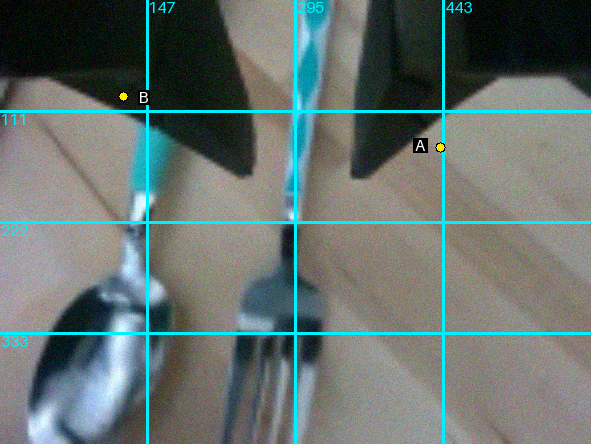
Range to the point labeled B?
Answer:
0.065 meters
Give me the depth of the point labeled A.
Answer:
0.156 meters
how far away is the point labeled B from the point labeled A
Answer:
0.125 meters
